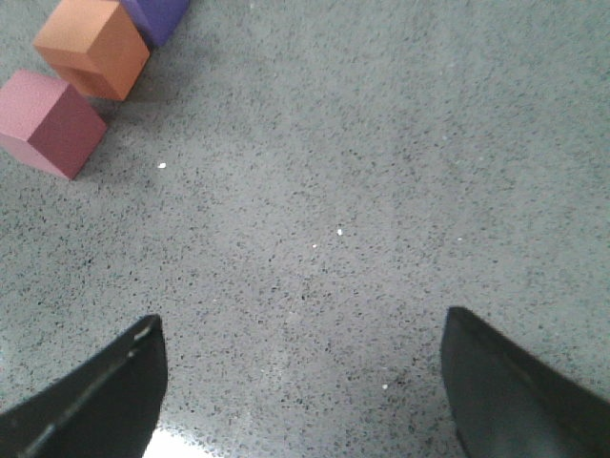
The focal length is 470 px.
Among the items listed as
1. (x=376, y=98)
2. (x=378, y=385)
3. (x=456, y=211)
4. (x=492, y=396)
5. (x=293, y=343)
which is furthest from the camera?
(x=376, y=98)

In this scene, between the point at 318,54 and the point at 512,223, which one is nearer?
the point at 512,223

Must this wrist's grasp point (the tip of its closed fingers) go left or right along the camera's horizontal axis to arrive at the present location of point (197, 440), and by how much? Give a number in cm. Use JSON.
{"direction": "left", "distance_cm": 6.8}

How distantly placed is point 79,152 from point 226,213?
0.14 m

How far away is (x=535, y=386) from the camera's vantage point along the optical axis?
7.8 cm

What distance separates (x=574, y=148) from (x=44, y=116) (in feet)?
1.31

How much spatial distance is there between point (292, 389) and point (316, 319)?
48 mm

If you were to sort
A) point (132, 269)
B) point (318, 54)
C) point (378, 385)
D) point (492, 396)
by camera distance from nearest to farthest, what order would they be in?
point (492, 396), point (378, 385), point (132, 269), point (318, 54)

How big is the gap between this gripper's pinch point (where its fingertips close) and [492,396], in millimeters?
43

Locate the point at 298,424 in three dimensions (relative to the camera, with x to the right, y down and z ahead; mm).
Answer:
(-2, 127, 292)

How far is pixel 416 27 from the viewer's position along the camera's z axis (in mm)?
423

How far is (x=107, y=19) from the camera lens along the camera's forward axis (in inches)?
15.69

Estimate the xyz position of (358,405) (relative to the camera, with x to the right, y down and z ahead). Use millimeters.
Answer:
(35, 116, 291)

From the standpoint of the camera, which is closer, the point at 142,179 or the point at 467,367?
the point at 467,367

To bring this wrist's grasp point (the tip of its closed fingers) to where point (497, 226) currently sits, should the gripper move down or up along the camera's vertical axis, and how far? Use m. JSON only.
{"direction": "up", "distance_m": 0.026}

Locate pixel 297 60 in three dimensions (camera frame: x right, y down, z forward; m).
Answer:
(-0.004, -0.143, 0.429)

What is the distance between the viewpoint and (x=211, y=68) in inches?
17.40

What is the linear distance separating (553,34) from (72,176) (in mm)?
422

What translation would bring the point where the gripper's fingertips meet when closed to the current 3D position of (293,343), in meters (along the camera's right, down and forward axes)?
(-0.009, 0.052, 0.198)

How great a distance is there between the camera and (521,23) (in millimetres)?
405

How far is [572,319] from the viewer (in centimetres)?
29.3

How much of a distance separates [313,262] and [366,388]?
9.2 cm

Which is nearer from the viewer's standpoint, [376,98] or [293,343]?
[293,343]

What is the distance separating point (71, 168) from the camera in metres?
0.40

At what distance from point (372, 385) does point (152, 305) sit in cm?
16.5

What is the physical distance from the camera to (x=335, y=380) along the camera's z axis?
0.983 feet

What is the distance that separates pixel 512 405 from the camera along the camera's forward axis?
0.08 metres
